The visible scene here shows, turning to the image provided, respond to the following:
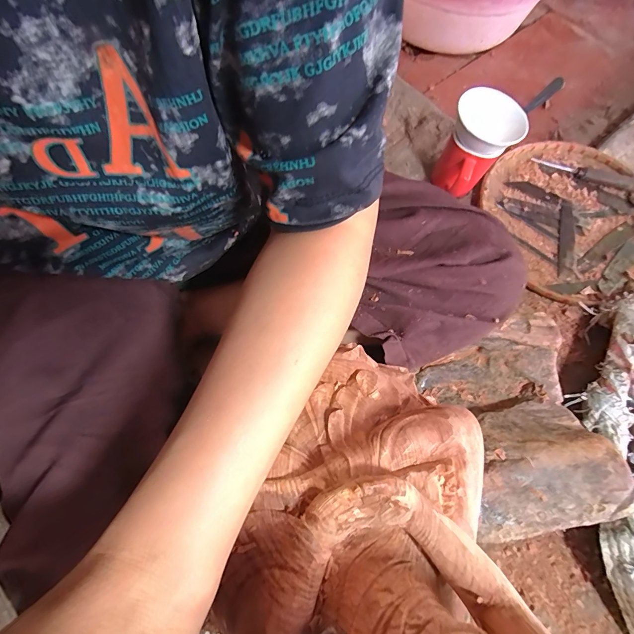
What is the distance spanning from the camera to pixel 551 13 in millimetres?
808

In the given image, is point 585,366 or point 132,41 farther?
point 585,366

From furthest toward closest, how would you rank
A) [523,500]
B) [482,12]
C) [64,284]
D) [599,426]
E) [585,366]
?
[482,12]
[585,366]
[599,426]
[523,500]
[64,284]

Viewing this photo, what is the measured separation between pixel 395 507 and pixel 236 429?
0.355 ft

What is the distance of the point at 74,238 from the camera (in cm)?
25.4

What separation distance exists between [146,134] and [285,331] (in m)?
0.138

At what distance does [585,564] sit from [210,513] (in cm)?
44.9

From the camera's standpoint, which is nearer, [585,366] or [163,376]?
[163,376]

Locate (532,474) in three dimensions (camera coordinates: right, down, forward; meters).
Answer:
(0.199, 0.145, 0.296)

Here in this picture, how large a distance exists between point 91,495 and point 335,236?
0.204 metres

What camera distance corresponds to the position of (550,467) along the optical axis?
0.974 feet

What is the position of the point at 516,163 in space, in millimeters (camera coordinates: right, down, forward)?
(352, -270, 567)

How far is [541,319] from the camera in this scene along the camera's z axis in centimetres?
34.7

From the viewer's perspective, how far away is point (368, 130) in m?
0.159

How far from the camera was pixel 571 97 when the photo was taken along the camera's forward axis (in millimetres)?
716

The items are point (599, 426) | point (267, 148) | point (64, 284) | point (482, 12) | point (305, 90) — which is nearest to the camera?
point (305, 90)

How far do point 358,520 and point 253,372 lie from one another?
0.107 m

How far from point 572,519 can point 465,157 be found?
44.0cm

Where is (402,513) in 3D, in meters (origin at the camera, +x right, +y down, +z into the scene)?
(0.049, 0.112, 0.183)

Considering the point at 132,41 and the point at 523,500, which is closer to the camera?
the point at 132,41

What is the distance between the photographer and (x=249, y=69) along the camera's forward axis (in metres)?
0.145

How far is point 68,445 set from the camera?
0.622 feet

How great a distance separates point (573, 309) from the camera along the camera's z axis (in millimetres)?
465
